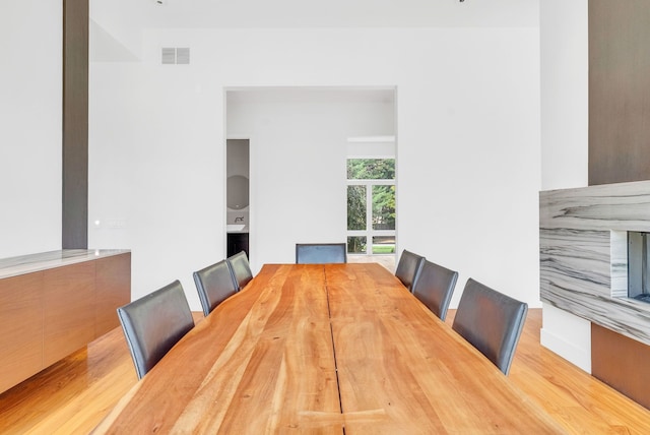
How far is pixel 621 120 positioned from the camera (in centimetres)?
213

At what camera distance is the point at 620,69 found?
2.12 meters

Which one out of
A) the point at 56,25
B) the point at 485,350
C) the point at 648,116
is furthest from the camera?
the point at 56,25

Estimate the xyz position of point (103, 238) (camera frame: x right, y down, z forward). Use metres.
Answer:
(-2.37, 0.22, 3.74)

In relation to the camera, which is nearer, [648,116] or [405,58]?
[648,116]

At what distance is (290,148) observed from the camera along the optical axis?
524 centimetres

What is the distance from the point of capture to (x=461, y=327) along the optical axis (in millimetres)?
1342

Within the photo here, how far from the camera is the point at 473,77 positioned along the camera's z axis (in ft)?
12.5

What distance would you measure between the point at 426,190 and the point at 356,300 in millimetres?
2455

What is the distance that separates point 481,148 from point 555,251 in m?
1.64

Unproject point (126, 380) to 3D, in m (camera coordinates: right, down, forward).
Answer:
(-1.28, 1.05, 2.25)

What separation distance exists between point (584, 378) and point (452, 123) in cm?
259

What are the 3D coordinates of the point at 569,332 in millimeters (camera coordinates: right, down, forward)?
(1797, 848, 2574)

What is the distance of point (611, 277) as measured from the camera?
6.51 ft

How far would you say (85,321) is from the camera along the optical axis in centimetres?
219

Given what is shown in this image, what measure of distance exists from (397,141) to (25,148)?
3.14 metres

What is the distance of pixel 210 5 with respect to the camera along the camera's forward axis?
3330 millimetres

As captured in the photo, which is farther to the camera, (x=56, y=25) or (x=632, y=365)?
(x=56, y=25)

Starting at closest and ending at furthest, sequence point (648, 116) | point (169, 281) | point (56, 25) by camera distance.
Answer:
point (648, 116) → point (56, 25) → point (169, 281)

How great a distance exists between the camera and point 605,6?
7.25 feet

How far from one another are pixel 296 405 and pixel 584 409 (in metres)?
2.02

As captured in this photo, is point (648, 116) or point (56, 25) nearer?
point (648, 116)

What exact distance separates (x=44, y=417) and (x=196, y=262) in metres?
1.97
